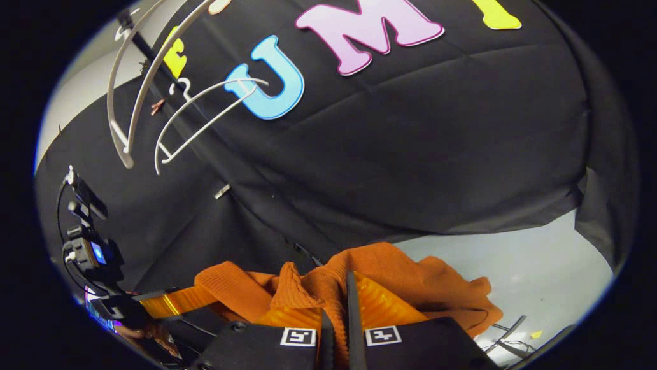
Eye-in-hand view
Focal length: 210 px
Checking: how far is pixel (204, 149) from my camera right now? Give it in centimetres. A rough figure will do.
91 cm
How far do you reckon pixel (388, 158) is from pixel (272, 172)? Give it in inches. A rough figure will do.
20 in
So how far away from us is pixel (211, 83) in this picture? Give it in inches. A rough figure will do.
26 in
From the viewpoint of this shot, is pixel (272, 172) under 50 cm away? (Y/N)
N
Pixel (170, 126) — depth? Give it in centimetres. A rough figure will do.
78 cm
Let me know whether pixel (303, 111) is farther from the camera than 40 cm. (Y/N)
Y
